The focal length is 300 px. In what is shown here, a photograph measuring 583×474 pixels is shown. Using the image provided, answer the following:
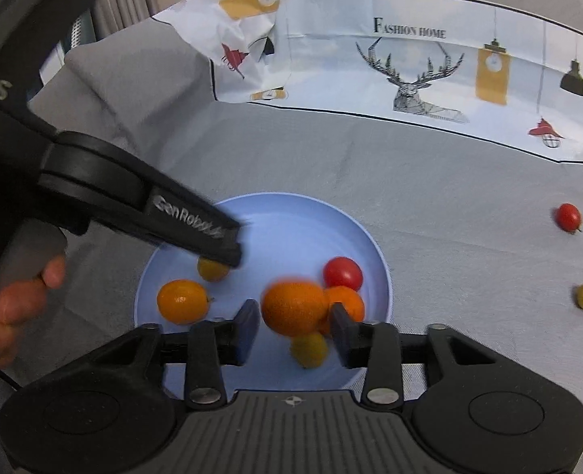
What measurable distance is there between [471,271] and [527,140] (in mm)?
289

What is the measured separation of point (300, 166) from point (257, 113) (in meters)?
0.161

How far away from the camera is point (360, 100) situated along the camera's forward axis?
0.439m

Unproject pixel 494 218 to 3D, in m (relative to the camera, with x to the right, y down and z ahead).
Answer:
(0.209, -0.019, 0.261)

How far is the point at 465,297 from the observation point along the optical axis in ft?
0.705

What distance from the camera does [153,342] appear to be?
0.256 feet

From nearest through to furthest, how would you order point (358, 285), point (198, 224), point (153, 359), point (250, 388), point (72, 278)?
point (153, 359)
point (198, 224)
point (250, 388)
point (358, 285)
point (72, 278)

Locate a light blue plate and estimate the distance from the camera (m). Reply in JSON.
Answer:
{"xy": [297, 224], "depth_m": 0.270}

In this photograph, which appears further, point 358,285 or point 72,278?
point 72,278

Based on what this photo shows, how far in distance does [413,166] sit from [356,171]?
7.0 cm

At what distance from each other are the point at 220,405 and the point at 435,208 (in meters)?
0.285

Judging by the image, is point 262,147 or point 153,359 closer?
point 153,359

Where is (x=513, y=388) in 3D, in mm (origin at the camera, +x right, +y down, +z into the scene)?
(51, 35, 49)

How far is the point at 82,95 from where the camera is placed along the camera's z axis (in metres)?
0.256

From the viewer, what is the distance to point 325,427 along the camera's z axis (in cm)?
4.8

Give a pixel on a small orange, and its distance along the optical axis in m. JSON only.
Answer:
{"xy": [183, 301], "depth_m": 0.208}

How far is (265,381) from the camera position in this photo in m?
0.189

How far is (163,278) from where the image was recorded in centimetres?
23.9

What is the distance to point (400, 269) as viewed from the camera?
24.2 centimetres

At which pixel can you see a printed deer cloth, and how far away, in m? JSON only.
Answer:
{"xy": [419, 58], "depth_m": 0.426}

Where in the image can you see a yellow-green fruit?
[213, 269]

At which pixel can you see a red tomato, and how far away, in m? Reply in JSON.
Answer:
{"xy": [343, 273], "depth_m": 0.214}
